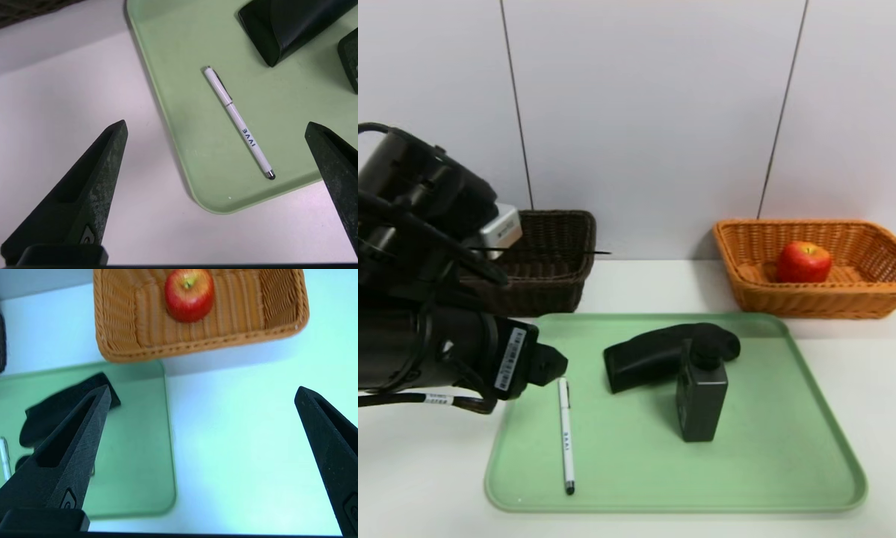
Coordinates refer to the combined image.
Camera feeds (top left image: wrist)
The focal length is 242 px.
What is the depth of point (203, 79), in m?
0.265
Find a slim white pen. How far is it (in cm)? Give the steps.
Pixel: (238, 121)
Edge pixels: (206, 67), (274, 179)
Size in pixels = sqrt((274 - 206)^2 + (179 - 67)^2) = 131 px
Physical size ≈ 13.8 cm
Depth = focal length * physical size / size in pixels = 242 * 13.8 / 131 = 25.5 cm
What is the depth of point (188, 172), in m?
0.261
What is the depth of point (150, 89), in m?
0.266
